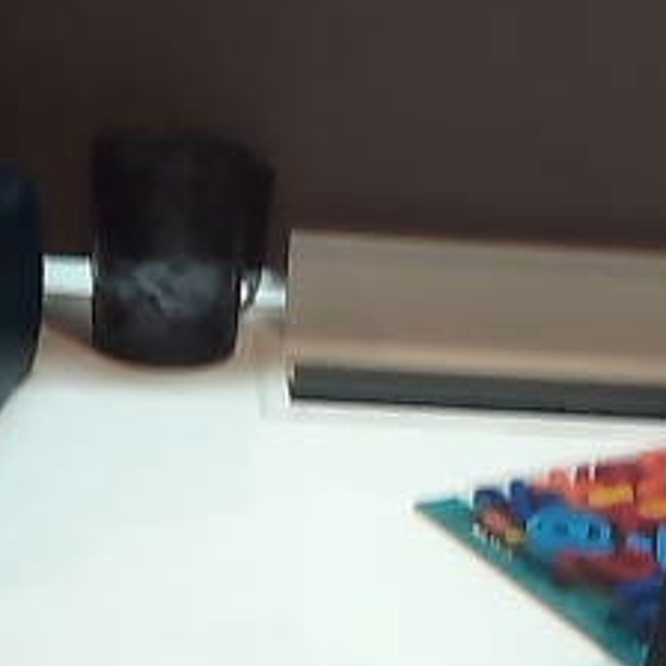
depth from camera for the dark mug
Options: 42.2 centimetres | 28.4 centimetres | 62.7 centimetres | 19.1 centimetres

62.7 centimetres

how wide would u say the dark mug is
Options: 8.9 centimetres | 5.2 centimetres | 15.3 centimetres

8.9 centimetres

